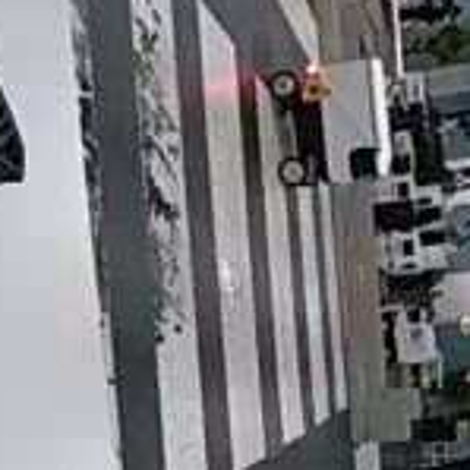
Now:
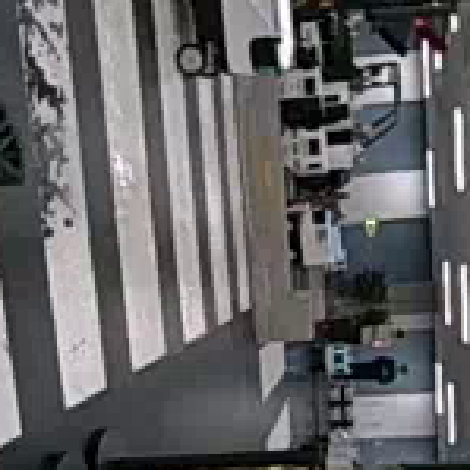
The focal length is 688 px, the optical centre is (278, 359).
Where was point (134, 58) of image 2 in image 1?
[241, 173]
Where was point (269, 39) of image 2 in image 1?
[368, 149]
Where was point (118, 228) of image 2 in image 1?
[223, 332]
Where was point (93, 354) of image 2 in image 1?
[196, 458]
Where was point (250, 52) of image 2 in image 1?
[349, 162]
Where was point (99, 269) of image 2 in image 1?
[205, 373]
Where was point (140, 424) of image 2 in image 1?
out of view
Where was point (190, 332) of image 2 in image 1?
[289, 434]
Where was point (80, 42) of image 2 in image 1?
[194, 162]
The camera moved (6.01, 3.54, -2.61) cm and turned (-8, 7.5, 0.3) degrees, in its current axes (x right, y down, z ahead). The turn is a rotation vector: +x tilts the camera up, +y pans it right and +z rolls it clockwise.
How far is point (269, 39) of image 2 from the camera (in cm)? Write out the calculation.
Match in image 1: (368, 149)
Lens distortion: small
Corrected for the turn = (368, 149) rotated by (8, -7.5, -0.3) degrees = (278, 41)
Disparity in x = 278 - 269 = 9 px, too small to triangulate
Depth by eye ≈ 417.8 cm
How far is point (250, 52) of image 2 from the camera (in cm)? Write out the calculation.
Match in image 1: (349, 162)
Lens distortion: small
Corrected for the turn = (349, 162) rotated by (8, -7.5, -0.3) degrees = (259, 54)
Disparity in x = 259 - 250 = 9 px, too small to triangulate
Depth by eye ≈ 420.0 cm
